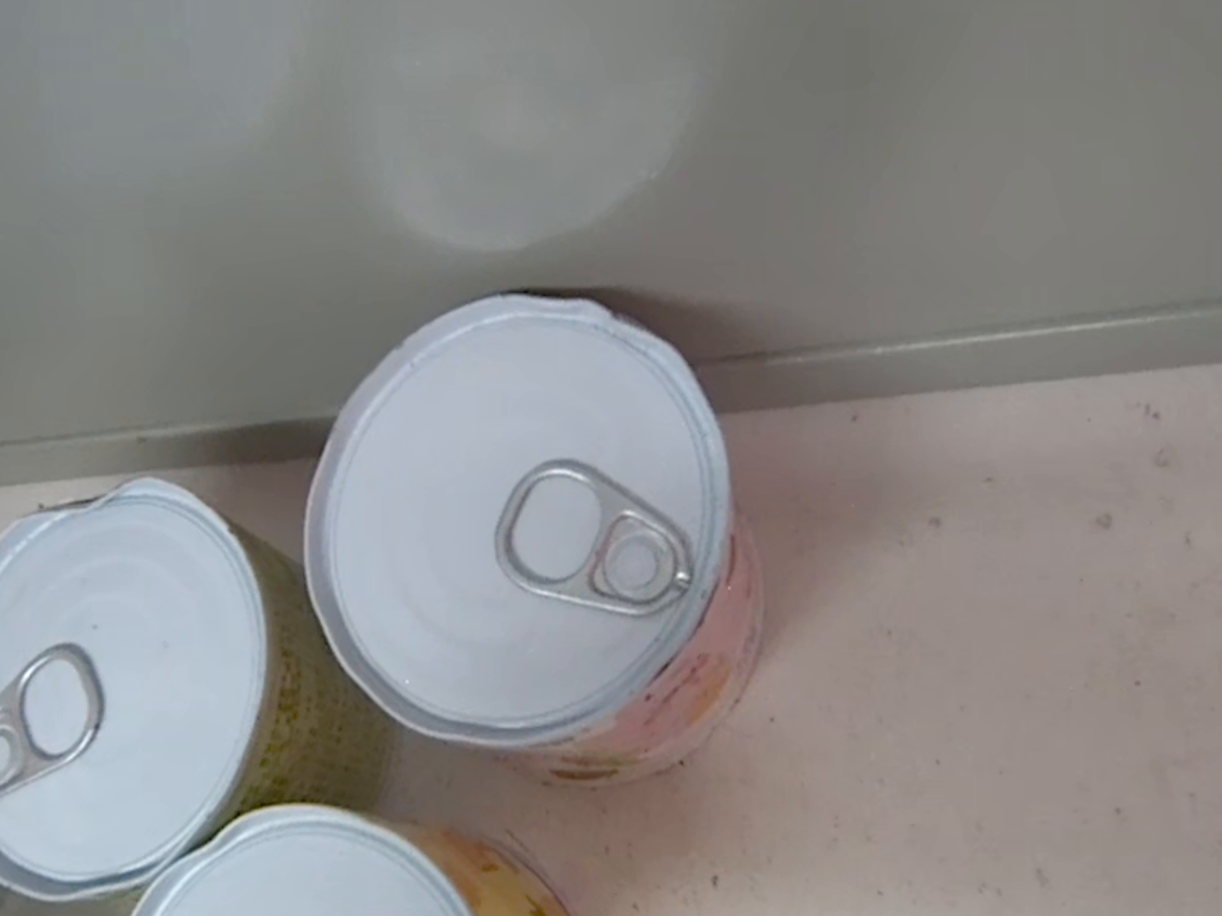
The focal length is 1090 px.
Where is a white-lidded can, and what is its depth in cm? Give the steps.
Position in the image: (531, 554)
Edges: (314, 607), (730, 490)
Apparent size = √((730 - 314)² + (607 - 490)²) = 432 px
Physical size ≈ 7.3 cm
Distance = focal length · physical size / apparent size = 1090 · 7.3 / 432 = 18.4 cm
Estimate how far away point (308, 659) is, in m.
0.206
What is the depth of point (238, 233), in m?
0.185
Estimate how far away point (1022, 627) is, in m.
0.210
